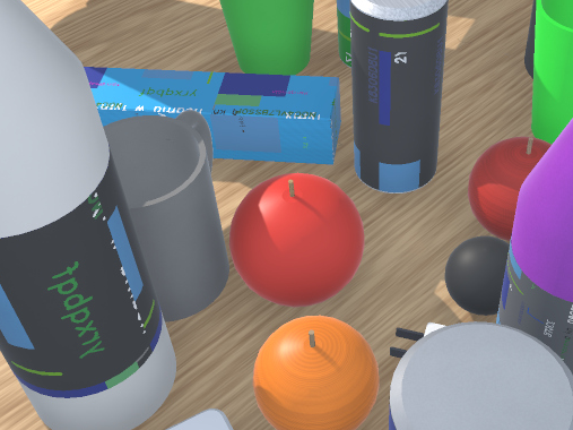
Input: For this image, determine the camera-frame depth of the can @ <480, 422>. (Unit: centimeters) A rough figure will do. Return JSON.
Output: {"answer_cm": 27}
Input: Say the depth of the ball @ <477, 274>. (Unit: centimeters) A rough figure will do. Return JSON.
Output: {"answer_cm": 42}
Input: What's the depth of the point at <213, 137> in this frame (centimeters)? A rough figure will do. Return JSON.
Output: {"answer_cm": 54}
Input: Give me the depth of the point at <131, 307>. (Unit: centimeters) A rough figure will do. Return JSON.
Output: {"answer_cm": 37}
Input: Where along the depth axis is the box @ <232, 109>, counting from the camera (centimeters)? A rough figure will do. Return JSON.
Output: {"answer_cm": 53}
